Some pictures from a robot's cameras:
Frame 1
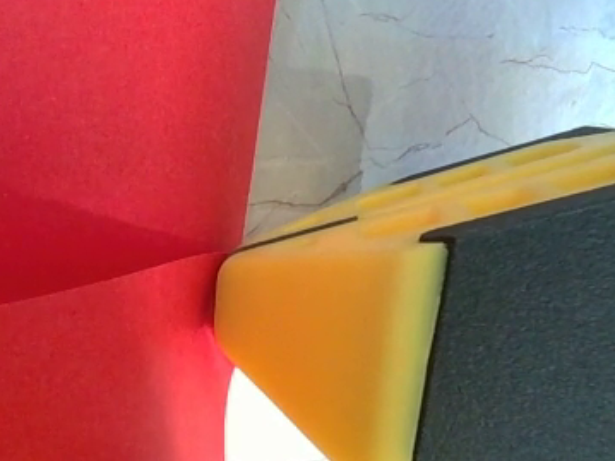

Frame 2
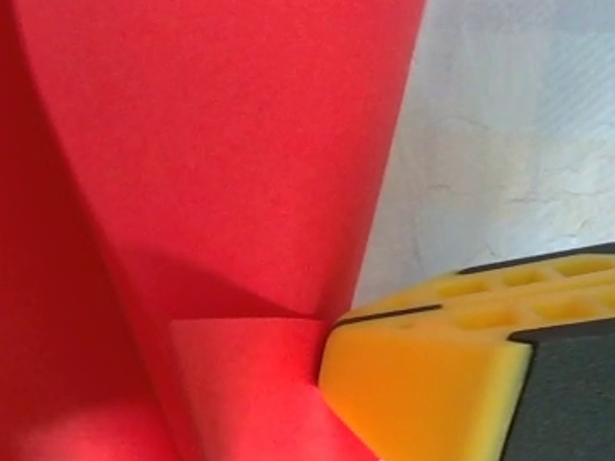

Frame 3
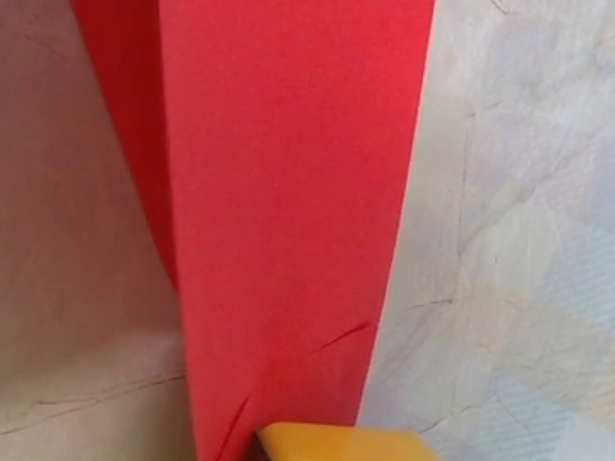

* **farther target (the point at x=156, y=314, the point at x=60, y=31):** point at x=156, y=314
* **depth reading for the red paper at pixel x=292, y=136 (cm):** 11.7
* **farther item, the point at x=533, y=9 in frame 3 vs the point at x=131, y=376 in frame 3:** point at x=533, y=9 in frame 3
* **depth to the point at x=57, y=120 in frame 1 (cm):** 8.1
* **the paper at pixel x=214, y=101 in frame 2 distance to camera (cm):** 10.4
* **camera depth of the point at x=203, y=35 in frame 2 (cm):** 9.9
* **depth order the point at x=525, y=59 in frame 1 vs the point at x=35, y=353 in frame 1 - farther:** point at x=525, y=59 in frame 1
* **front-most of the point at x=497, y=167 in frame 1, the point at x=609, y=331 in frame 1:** point at x=609, y=331 in frame 1
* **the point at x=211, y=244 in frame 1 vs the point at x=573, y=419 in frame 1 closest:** point at x=573, y=419 in frame 1
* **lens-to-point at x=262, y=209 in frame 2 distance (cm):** 11.7
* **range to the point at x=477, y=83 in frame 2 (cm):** 17.8
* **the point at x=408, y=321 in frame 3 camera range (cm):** 19.1
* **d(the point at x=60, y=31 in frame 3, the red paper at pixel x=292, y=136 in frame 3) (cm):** 4.4
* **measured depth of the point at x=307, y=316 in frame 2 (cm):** 13.5
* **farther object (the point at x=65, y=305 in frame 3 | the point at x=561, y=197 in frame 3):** point at x=561, y=197 in frame 3
